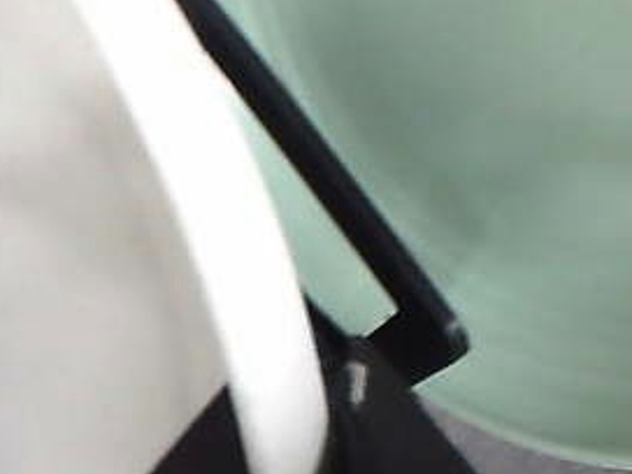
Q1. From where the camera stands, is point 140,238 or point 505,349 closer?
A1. point 140,238

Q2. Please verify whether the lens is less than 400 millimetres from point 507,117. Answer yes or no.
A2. yes

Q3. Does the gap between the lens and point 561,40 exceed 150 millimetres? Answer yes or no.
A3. yes

